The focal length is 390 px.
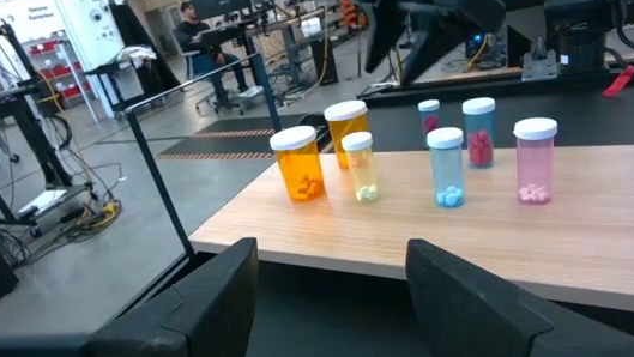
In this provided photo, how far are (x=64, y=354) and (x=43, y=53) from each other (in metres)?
4.161

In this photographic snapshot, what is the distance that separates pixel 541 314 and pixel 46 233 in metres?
2.714

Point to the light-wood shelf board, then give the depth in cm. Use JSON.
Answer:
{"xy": [583, 225], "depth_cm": 26.8}

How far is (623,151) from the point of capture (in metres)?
0.338

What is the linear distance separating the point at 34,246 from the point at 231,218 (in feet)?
7.461

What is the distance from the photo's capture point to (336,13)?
363.5cm

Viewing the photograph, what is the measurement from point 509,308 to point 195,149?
2.778 meters

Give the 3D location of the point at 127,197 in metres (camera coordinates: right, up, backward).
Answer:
(-1.202, -0.117, -2.394)

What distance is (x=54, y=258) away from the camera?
6.255ft

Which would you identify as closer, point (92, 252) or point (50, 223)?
point (92, 252)

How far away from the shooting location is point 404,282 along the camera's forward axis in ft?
1.006

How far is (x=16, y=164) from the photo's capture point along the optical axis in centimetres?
288.4

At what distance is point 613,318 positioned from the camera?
23.8 cm

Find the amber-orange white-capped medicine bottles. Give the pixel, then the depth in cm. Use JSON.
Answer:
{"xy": [300, 163], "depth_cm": 38.1}

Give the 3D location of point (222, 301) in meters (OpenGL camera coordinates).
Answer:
(-0.018, -0.024, -0.073)

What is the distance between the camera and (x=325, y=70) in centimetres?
325.4

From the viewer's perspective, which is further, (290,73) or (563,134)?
(290,73)

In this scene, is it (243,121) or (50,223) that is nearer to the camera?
(50,223)

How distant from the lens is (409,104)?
0.674 m
